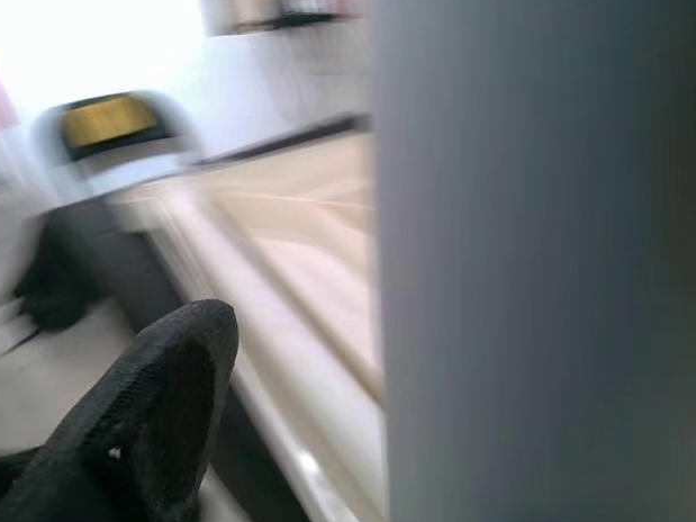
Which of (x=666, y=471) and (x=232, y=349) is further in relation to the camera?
(x=232, y=349)

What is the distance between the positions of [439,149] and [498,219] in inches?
1.44

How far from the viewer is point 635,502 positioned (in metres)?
0.06

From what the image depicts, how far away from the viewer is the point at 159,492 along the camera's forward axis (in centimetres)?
6.5

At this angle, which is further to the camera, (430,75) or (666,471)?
(430,75)

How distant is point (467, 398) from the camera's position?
70mm

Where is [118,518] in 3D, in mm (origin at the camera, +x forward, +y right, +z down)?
(62, -31, 35)

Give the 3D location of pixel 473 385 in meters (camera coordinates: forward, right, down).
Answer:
(0.069, 0.019, 0.019)

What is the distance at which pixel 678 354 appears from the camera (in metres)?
0.05

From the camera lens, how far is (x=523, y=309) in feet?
0.20

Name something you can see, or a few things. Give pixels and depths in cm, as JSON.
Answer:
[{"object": "leg", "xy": [536, 266], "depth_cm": 5.8}]

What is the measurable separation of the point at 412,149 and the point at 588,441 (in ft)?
0.21

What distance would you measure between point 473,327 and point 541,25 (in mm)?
40

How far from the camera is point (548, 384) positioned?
61 mm

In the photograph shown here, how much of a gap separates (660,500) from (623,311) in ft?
0.09

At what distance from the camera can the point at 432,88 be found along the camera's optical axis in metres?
0.09

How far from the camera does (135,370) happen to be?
7.2cm
